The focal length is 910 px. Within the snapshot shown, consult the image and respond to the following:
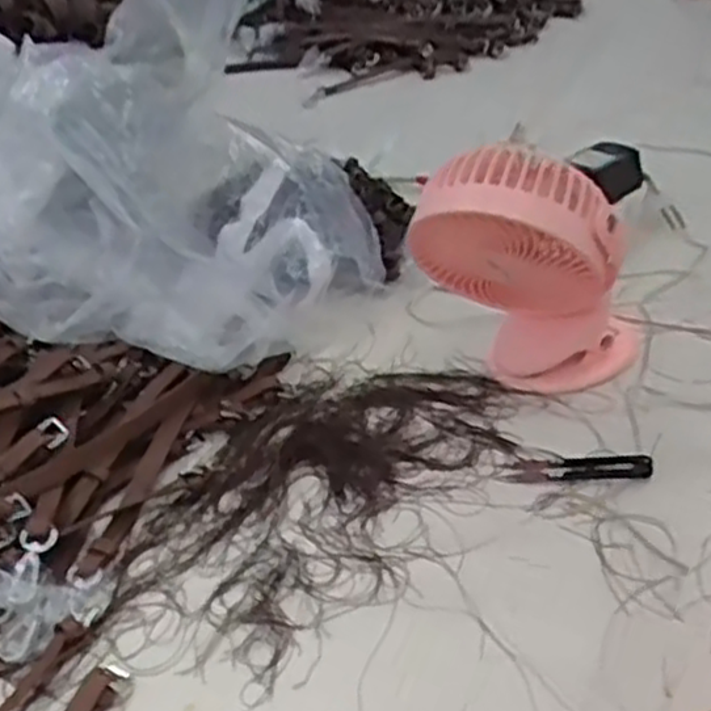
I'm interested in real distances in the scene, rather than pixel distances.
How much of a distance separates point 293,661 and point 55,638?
147 mm

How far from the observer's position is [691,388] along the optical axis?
64.3 centimetres

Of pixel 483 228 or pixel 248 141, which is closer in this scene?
pixel 483 228

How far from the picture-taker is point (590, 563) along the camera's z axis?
544 millimetres

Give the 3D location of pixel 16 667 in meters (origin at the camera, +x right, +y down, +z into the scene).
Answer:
(-0.208, 0.191, 0.557)

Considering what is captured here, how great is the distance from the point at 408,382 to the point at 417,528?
0.141 meters

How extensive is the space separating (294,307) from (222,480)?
0.530 ft

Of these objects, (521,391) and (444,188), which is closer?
(444,188)

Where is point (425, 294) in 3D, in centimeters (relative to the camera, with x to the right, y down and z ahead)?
(6.0, -5.1, 77.5)

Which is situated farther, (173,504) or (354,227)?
(354,227)

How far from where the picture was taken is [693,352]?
67.7cm

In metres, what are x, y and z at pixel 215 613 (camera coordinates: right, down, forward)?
(-0.087, 0.160, 0.563)

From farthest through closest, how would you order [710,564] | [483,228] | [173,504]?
[173,504] → [483,228] → [710,564]

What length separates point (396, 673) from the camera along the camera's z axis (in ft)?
1.683

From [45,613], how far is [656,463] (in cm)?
40.5

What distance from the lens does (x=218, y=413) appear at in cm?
69.9

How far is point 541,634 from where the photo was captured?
0.511 meters

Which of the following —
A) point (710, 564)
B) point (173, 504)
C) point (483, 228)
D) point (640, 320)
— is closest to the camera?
point (710, 564)

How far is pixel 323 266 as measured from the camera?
2.381ft

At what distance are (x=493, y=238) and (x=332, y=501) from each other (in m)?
0.208

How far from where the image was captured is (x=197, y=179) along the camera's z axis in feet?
2.576

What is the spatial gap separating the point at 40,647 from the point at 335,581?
0.608 feet

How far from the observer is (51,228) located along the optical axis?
73.6 cm
